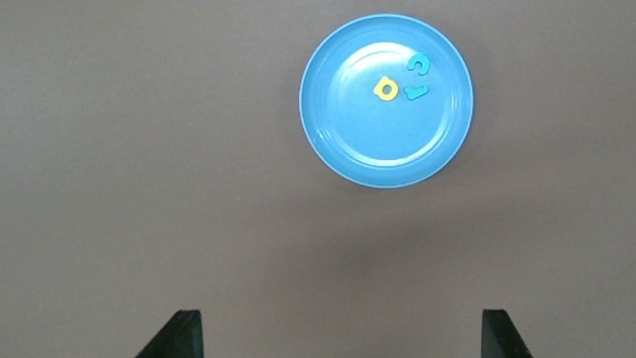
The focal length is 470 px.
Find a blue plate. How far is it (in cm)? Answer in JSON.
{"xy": [347, 136], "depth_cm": 56.0}
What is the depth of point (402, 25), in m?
0.532
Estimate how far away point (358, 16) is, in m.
0.549
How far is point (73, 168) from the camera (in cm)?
58.0
